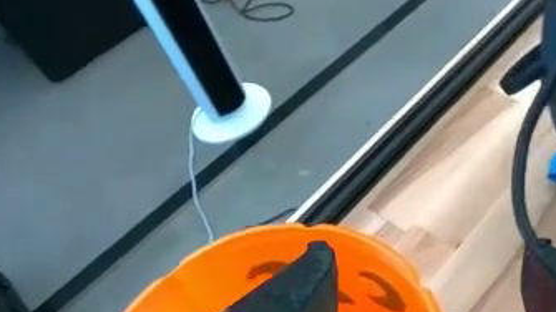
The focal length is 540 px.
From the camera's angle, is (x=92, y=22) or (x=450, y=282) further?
(x=92, y=22)

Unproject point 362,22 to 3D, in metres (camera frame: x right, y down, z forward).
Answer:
(0.341, -0.531, 2.127)

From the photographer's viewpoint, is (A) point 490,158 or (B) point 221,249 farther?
(A) point 490,158

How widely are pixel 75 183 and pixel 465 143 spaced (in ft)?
5.943

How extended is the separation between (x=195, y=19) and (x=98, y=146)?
71.3cm

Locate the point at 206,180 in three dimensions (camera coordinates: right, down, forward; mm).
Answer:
(-220, 79, 1823)

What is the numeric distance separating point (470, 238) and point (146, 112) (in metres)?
1.923

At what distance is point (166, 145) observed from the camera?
201.6 centimetres

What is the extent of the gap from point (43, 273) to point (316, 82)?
42.04 inches

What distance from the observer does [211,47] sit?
69.81 inches

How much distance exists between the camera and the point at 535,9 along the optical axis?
20.74 inches

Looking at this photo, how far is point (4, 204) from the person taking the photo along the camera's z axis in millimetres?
2108

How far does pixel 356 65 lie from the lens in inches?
76.95

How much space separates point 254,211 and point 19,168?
1066 mm

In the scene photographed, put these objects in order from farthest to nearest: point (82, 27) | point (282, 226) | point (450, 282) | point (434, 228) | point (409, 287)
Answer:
point (82, 27) > point (434, 228) > point (450, 282) > point (282, 226) > point (409, 287)

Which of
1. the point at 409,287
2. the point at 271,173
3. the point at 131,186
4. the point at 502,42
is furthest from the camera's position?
the point at 131,186

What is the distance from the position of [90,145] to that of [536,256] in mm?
2208

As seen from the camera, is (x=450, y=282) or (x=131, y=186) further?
(x=131, y=186)

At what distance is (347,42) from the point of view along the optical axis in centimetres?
206.7

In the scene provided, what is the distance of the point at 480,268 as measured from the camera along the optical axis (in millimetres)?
373

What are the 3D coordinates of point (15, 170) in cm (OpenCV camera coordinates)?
(-96.1, 5.6, 223.1)

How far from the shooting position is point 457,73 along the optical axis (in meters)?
0.496

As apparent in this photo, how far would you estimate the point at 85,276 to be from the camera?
1727mm
